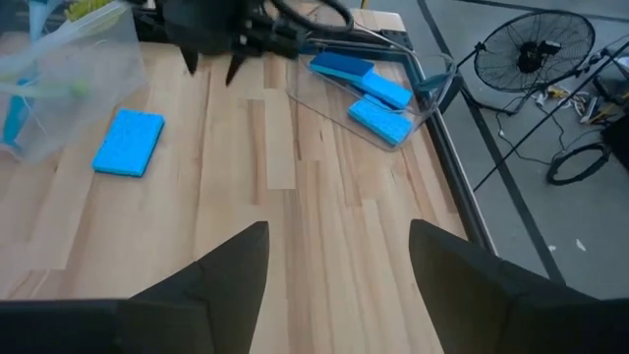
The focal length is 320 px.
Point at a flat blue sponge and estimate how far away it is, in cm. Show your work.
Position in the image: (129, 143)
Edge pixels: (106, 134), (152, 153)
Apparent span = √((152 - 106)² + (153 - 134)²) = 50 px
Real span ≈ 7.1 cm
Distance = focal length × real span / apparent span = 320 × 7.1 / 50 = 45.4 cm
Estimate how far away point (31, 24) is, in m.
0.427
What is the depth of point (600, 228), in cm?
161.4
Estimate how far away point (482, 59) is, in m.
1.841
